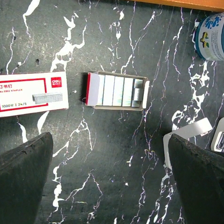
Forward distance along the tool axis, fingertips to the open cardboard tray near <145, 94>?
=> About 9.4 cm.
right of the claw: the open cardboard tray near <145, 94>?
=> Yes.
